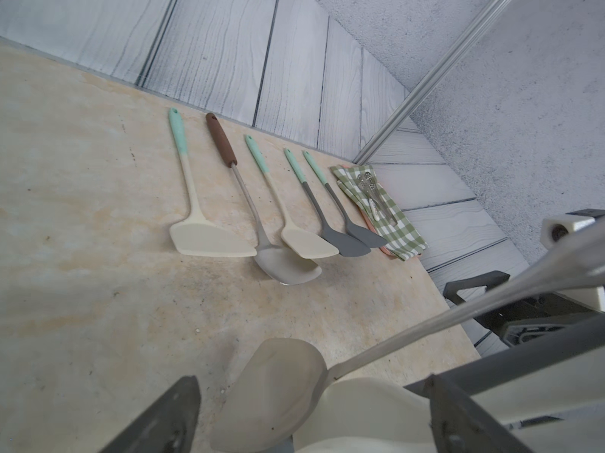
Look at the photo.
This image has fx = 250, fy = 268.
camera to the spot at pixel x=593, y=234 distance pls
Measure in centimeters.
10

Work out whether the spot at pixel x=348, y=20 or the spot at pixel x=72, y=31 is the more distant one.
spot at pixel x=348, y=20

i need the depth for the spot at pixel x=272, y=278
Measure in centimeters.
37

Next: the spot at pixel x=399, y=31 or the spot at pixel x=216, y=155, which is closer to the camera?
spot at pixel x=216, y=155

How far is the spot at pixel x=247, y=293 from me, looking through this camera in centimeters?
33

